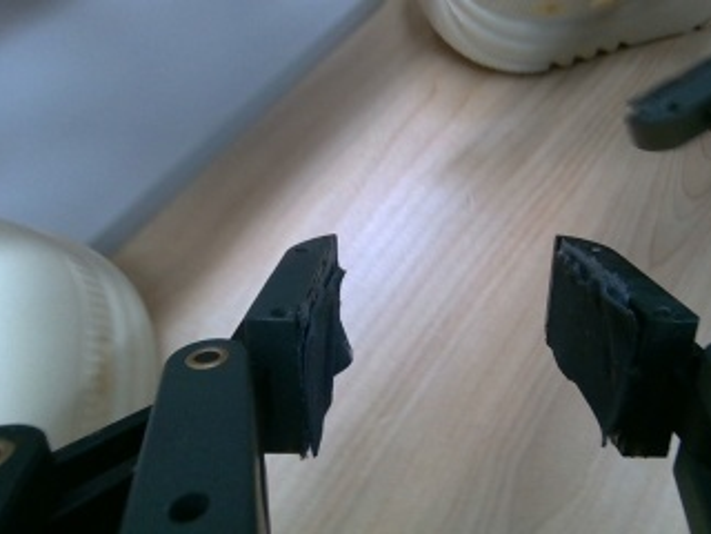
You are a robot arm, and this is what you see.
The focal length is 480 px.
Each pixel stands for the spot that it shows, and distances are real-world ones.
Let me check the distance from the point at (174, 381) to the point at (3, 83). 8.5 inches.
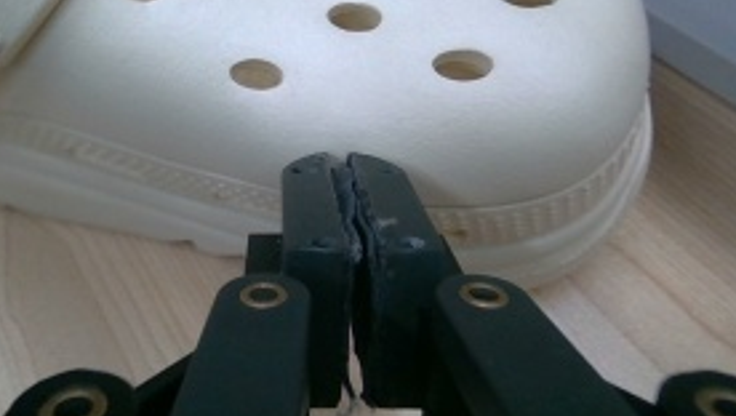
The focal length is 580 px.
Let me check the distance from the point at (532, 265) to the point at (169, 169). 3.3 inches.
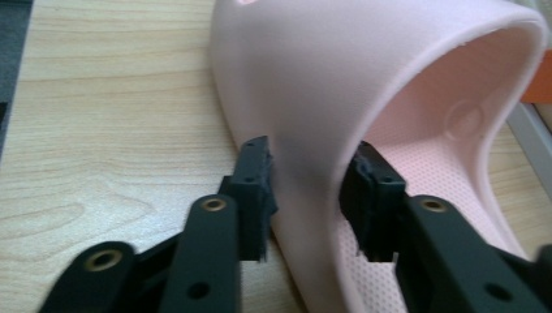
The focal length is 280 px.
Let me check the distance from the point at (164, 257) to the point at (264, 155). 1.6 inches.
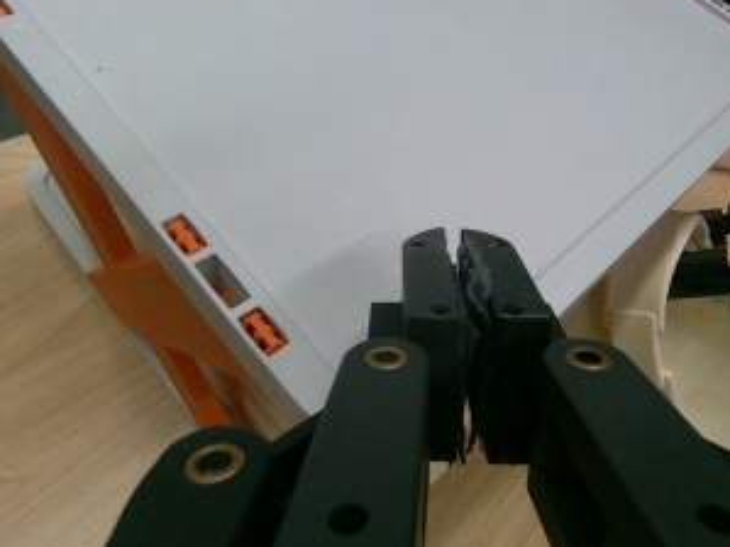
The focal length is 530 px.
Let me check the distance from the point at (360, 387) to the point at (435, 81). 4.5 inches.
